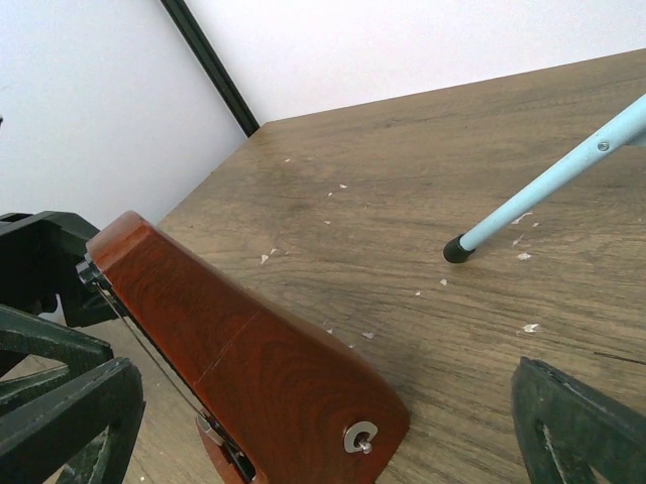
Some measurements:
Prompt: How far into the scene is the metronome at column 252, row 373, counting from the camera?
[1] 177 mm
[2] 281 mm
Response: [1]

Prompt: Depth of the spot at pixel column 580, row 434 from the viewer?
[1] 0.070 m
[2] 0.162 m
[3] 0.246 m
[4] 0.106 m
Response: [1]

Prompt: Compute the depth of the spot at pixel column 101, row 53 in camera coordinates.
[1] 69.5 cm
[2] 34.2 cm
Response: [1]

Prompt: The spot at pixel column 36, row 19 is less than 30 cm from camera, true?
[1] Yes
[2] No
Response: [2]

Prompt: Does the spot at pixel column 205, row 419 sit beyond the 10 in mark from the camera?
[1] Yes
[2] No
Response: [2]

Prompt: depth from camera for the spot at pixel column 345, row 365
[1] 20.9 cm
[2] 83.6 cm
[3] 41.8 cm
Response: [1]

